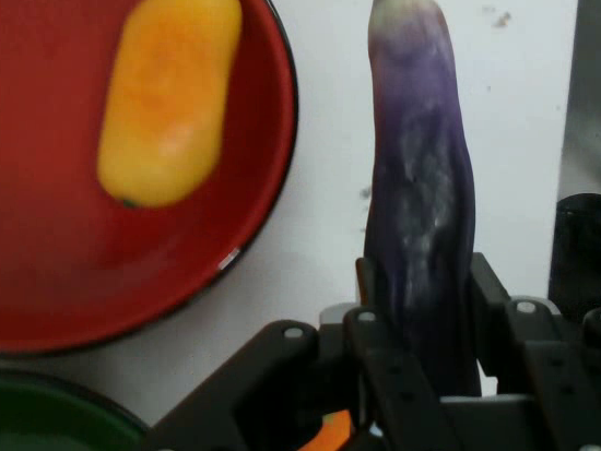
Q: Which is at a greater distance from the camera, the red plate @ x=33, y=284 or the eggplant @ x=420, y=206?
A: the red plate
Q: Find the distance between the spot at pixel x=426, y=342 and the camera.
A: about 17.2 centimetres
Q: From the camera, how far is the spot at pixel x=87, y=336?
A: about 30.8 centimetres
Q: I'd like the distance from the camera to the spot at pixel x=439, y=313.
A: about 17.4 centimetres
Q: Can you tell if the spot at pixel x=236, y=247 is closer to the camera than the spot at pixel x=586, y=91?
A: yes
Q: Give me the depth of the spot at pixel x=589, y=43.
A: about 101.3 centimetres
